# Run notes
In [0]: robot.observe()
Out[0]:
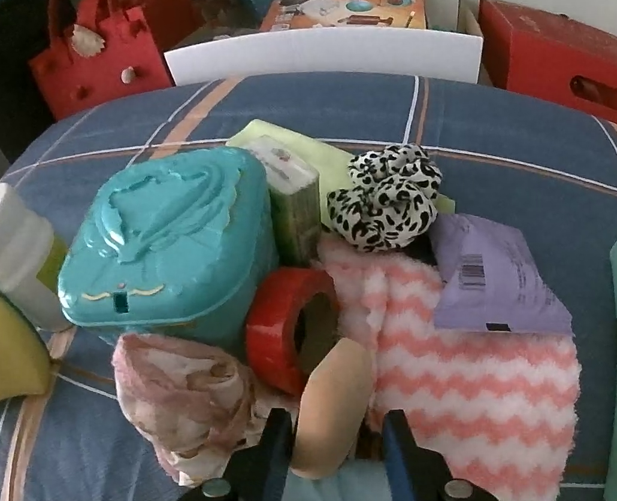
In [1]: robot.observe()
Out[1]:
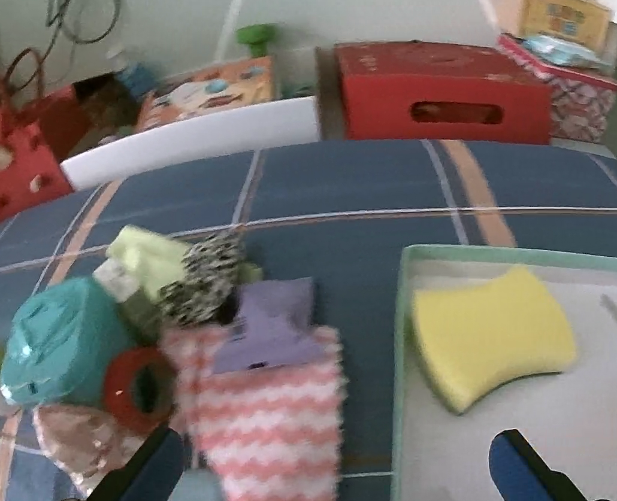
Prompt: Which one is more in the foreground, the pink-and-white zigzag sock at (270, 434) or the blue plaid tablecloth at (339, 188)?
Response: the pink-and-white zigzag sock

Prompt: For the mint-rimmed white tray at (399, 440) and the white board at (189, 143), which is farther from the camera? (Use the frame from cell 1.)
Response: the white board

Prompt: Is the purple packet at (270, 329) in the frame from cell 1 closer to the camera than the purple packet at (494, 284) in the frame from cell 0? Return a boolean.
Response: false

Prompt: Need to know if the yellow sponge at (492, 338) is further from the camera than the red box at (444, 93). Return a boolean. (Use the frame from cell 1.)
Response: false

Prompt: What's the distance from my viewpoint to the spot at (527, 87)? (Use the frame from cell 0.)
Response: 38.2 centimetres

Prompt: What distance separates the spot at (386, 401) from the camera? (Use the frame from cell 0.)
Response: 13.2 centimetres

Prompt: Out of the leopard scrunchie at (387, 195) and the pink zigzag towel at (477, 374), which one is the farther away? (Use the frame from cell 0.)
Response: the leopard scrunchie

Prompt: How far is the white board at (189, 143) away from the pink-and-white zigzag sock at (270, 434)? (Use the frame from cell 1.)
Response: 42.1 centimetres

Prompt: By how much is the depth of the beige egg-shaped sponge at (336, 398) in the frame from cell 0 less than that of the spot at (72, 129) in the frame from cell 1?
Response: 41.9 centimetres

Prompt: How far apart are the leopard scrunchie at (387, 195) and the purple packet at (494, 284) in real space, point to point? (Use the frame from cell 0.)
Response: 6.8 centimetres

